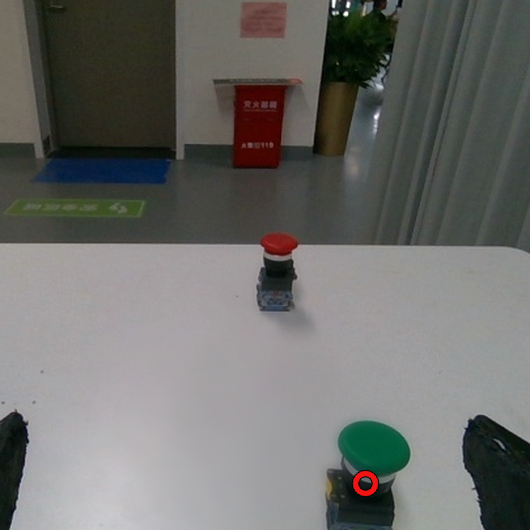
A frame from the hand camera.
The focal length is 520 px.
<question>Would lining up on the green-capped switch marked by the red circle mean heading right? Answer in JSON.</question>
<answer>{"result": true}</answer>
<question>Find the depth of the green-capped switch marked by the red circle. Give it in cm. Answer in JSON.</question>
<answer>{"result_cm": 25.5}</answer>
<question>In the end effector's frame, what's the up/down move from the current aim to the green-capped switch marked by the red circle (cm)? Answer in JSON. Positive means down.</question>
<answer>{"down_cm": 13.0}</answer>
